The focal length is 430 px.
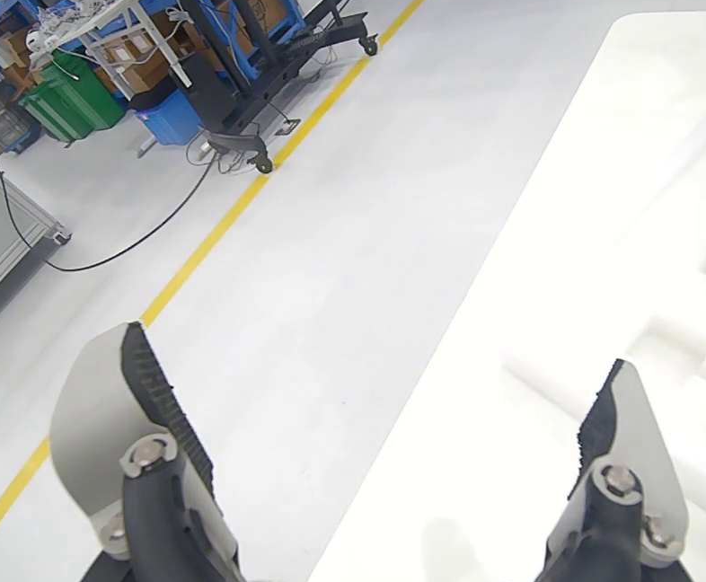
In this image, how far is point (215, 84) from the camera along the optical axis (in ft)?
6.818

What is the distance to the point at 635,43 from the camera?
54.2cm

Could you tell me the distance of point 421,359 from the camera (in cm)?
104.8

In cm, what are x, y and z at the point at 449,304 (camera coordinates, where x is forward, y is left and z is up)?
(112.8, -25.5, -3.4)

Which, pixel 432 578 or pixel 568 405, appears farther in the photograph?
pixel 568 405

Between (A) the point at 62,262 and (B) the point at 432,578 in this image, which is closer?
(B) the point at 432,578

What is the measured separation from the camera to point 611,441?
8.7 cm

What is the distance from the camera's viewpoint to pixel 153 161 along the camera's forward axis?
107.49 inches

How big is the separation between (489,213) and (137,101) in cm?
233.5

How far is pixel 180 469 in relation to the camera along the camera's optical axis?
85mm

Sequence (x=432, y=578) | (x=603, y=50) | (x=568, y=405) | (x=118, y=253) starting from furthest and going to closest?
(x=118, y=253)
(x=603, y=50)
(x=568, y=405)
(x=432, y=578)

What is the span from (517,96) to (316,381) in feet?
4.228

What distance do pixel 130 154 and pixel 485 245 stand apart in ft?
8.700

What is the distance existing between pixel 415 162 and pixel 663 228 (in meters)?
1.352

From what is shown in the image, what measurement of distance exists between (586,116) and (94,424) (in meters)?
0.559

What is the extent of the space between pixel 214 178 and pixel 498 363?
7.038 ft

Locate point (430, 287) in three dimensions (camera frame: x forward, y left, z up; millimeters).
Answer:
(1193, -216, 8)

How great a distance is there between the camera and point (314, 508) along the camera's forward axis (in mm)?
912

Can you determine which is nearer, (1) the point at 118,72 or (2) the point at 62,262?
(2) the point at 62,262

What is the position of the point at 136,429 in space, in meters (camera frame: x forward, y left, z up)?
(0.091, 0.046, -0.029)

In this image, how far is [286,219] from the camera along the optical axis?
171.7 cm

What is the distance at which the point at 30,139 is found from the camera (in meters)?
4.440

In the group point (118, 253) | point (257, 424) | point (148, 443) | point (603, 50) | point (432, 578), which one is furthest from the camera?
point (118, 253)
